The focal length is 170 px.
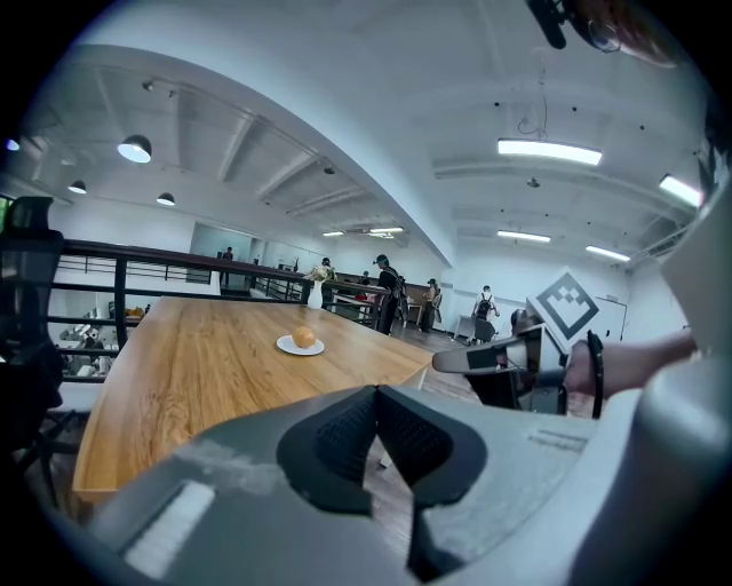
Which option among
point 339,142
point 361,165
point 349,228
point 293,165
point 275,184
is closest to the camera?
point 339,142

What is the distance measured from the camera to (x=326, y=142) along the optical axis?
116.9 centimetres

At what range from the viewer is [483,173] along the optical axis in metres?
2.358

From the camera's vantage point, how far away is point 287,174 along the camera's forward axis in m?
3.681

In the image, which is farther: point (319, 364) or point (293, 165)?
point (293, 165)

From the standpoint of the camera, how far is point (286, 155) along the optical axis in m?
3.140

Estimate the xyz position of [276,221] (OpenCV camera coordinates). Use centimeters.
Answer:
(-350.6, -282.9, 580.0)

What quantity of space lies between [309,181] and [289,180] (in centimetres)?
60.0

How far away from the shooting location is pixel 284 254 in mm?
5979

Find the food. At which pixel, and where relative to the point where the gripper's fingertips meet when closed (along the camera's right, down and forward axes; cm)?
(303, 338), offset (-20.8, 7.7, 39.5)

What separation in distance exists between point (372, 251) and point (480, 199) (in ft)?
12.298

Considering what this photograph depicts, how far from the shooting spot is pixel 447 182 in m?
3.010

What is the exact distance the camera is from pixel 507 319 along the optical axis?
13.018 feet

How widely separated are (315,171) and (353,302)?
343.6 cm

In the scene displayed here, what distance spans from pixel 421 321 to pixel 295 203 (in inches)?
228.64

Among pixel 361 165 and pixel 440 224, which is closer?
pixel 361 165

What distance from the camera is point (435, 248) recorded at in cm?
359.1

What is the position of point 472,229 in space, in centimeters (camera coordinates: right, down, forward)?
(302.0, -193.4, 439.7)
